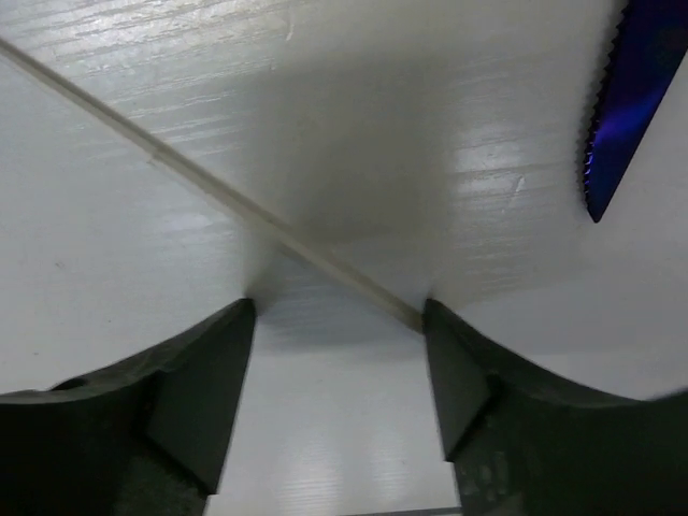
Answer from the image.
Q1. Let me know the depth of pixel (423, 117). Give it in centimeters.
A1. It's 11.0 cm away.

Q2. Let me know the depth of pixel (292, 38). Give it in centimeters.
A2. It's 10.0 cm away.

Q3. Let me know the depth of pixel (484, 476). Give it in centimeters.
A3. It's 8.0 cm away.

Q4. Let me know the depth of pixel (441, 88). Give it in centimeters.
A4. It's 10.6 cm away.

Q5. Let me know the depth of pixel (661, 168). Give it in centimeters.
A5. It's 11.6 cm away.

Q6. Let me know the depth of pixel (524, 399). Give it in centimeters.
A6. It's 6.4 cm away.

